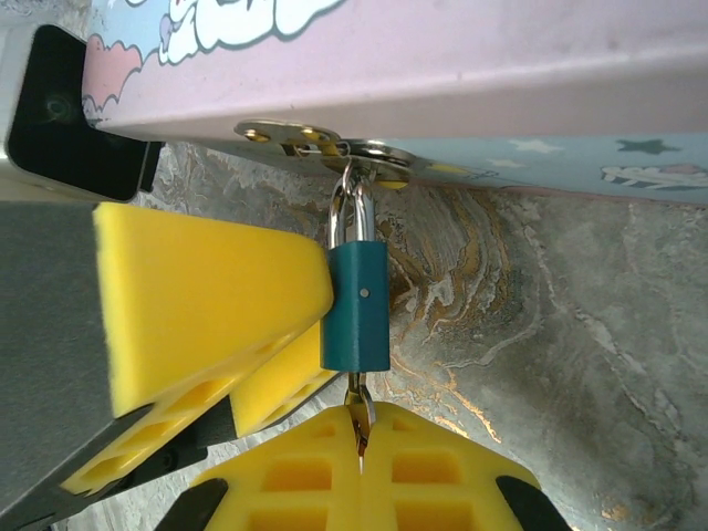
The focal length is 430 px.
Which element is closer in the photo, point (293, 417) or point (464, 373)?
point (464, 373)

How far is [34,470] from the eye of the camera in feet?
0.213

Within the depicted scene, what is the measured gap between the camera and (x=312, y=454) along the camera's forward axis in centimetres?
7.2

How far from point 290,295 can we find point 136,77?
0.063 m

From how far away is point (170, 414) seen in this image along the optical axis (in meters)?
0.075

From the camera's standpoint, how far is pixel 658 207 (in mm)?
89

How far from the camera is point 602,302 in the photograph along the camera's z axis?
0.095 metres

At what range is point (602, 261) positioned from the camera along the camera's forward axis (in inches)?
3.78

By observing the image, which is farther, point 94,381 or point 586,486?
point 586,486

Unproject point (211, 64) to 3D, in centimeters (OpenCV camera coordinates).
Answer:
(-2.6, -3.7, 7.8)

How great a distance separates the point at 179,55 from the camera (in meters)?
0.084

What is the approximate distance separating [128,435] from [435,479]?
0.169 feet

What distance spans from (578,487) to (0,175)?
16.8 centimetres

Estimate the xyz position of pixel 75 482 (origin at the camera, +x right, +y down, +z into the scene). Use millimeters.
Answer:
(-49, 38, 76)

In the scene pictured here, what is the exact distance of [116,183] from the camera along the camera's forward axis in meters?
0.141

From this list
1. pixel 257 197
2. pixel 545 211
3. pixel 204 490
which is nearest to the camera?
pixel 204 490

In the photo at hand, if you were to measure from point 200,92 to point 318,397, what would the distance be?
0.359 ft
